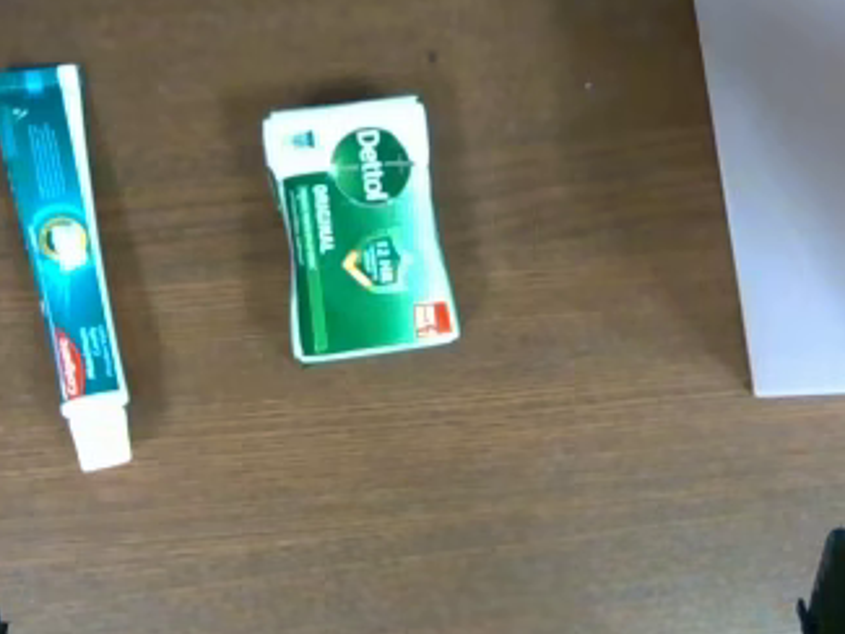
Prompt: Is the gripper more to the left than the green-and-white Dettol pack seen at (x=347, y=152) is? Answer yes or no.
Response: no

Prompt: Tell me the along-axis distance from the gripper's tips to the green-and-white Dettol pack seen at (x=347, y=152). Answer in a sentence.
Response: The fingertips would draw level with the green-and-white Dettol pack seen at (x=347, y=152) after a forward move of 205 mm.

